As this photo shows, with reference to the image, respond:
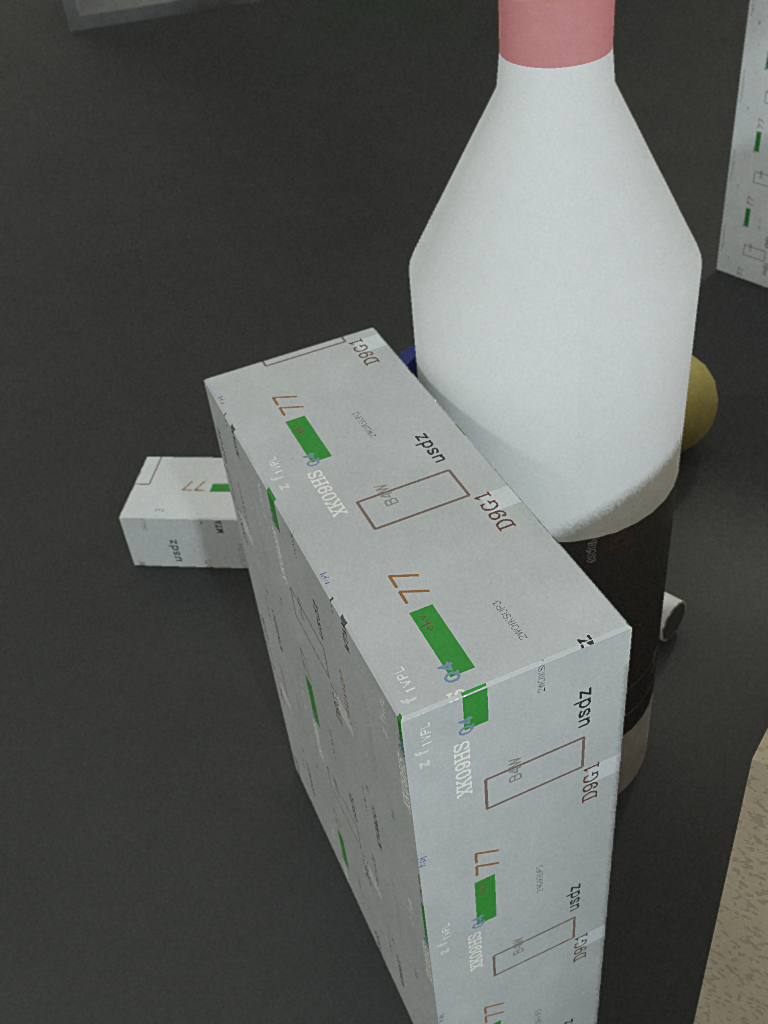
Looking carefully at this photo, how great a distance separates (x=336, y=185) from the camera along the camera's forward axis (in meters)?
0.931

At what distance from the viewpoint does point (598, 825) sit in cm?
30.1

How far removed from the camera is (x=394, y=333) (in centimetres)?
74.5

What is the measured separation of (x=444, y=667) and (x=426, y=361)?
0.400 ft

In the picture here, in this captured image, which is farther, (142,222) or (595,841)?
(142,222)

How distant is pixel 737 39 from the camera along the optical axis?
3.635 feet

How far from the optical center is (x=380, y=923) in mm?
385

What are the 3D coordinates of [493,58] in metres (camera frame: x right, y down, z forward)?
(0.114, -0.471, 1.129)

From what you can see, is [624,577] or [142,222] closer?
[624,577]

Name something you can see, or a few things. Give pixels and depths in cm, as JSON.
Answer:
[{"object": "box", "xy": [432, 681], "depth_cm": 24.4}]

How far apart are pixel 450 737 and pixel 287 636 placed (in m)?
0.124

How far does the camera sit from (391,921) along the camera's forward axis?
0.357 metres

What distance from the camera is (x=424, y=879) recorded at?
11.02 inches

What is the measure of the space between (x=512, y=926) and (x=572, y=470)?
0.444ft

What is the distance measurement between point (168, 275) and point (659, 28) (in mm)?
647

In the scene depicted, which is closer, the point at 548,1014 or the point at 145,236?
the point at 548,1014

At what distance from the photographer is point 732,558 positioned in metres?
0.555

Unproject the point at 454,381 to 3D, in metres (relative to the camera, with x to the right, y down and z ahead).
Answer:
(0.021, -0.039, 0.327)
